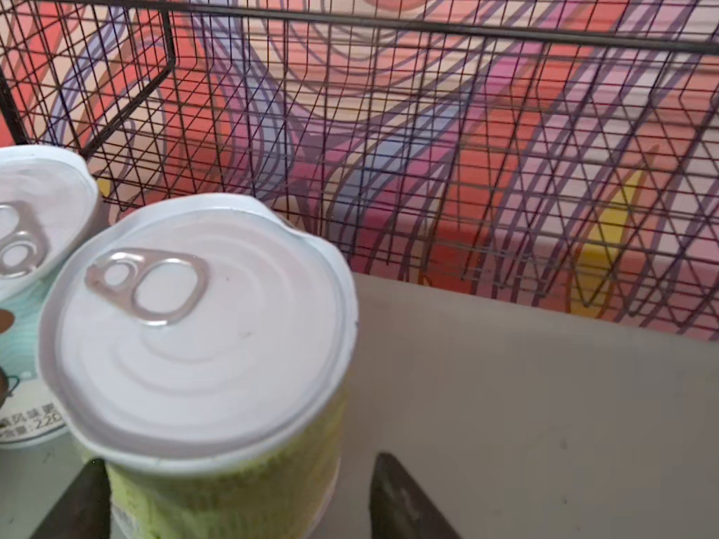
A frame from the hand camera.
In this photo, does the spot at (233, 345) lie less than 5.5 centimetres from the point the shot was taken from? Reply YES or NO.
NO
Which of the spot at (20, 253) and the spot at (408, 97) is at the front, depth-wise?
Of the spot at (20, 253) and the spot at (408, 97), the one in front from the camera's view is the spot at (20, 253).
How far does the spot at (570, 221) lie from the point of view of this shot?
The camera sees the spot at (570, 221) at a depth of 39 centimetres.
What's the range from the camera to the spot at (39, 528)?
Judging by eye, the spot at (39, 528) is 7 centimetres from the camera.
